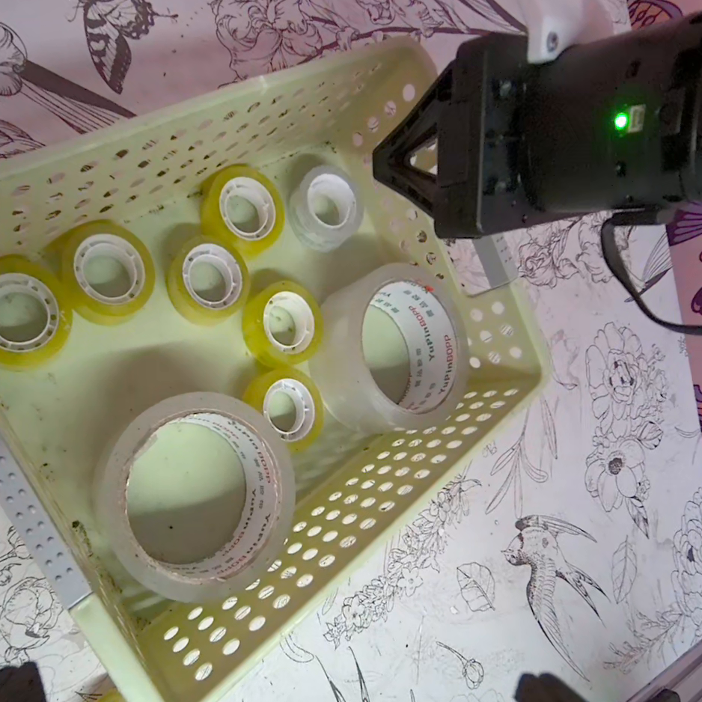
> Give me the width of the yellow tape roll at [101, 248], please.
46 mm.
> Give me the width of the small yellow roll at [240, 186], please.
49 mm.
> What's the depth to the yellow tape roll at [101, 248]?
268 mm.
